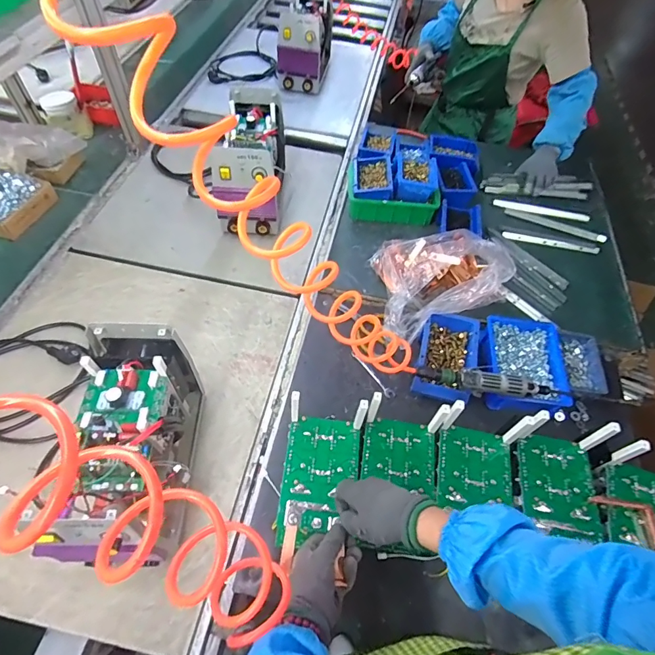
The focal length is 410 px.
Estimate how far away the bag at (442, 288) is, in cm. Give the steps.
Endpoints: (388, 296), (516, 268)
Physical span ≈ 30.1 cm
Apparent span = sqrt((516 - 388)^2 + (296 - 268)^2) = 131 px
Distance from the camera = focal length * physical span / apparent span = 410 * 30.1 / 131 = 94.2 cm
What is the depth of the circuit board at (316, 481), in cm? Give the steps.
Endpoints: (315, 417), (297, 546)
Physical span ≈ 19.5 cm
Apparent span = sqrt((315 - 297)^2 + (546 - 417)^2) = 130 px
Distance from the camera = focal length * physical span / apparent span = 410 * 19.5 / 130 = 61.5 cm
